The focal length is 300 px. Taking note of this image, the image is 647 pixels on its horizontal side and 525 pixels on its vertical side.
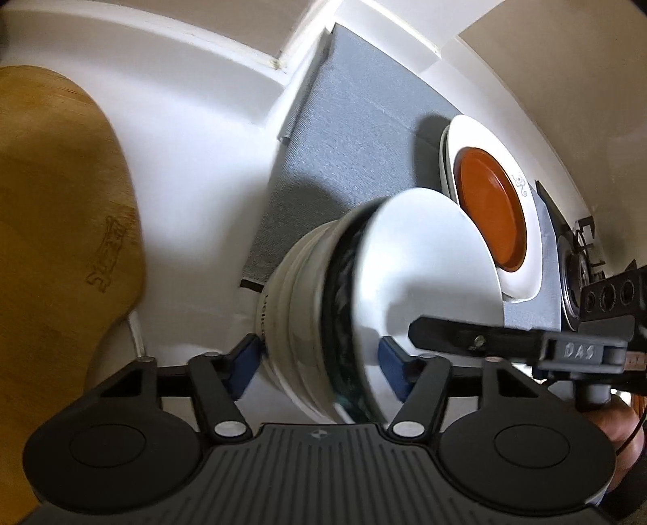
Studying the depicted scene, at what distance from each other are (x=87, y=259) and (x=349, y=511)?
15.5 centimetres

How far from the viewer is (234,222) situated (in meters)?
0.180

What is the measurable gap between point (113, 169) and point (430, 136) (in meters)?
0.299

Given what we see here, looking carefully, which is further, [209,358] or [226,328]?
[226,328]

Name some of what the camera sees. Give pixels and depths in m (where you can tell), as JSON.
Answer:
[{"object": "orange plate", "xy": [491, 210], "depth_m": 0.315}, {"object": "white counter", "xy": [194, 170], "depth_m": 0.172}, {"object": "wooden board", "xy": [57, 210]}, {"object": "gray mat", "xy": [356, 133], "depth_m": 0.236}]

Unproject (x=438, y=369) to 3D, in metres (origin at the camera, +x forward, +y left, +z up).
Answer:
(0.087, -0.036, -0.030)

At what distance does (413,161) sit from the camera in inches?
10.59

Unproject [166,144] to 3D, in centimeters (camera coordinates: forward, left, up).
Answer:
(16.4, 9.9, 8.2)

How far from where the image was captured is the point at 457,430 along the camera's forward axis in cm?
5.7

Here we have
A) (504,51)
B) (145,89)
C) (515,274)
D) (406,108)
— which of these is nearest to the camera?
(145,89)

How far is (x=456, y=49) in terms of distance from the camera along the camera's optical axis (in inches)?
14.60

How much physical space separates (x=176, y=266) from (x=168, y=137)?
87 millimetres

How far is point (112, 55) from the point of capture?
0.133m

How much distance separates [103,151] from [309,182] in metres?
0.139

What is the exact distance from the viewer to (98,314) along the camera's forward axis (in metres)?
0.120

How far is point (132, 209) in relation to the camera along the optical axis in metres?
0.138

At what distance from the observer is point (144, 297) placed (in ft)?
0.480

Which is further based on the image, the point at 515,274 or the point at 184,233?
the point at 515,274
